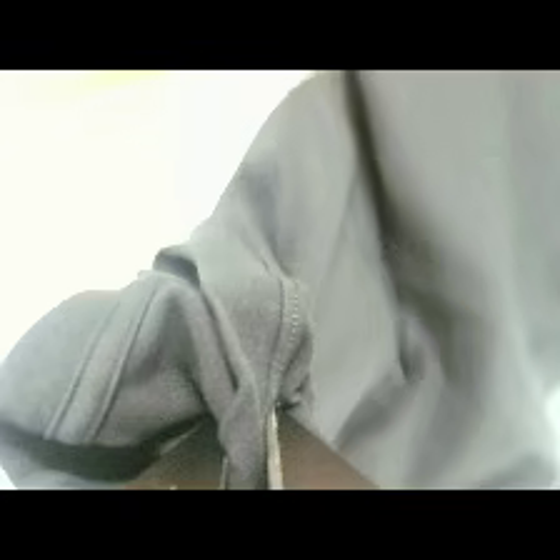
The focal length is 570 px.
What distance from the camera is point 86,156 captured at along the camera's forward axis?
1.120 feet

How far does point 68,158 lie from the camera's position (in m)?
0.34

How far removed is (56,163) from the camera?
1.130 ft

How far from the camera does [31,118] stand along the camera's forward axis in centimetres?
34.7

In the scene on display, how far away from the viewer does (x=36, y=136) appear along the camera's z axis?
1.137 ft
